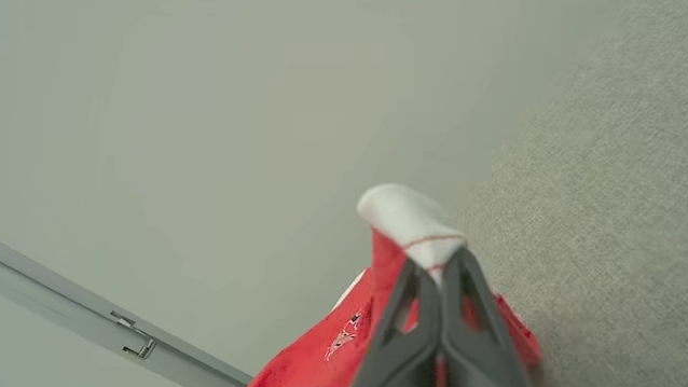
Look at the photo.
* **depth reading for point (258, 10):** 626 millimetres
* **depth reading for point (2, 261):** 726 millimetres
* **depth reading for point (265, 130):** 674 millimetres
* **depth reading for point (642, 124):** 235 millimetres
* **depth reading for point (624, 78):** 276 millimetres
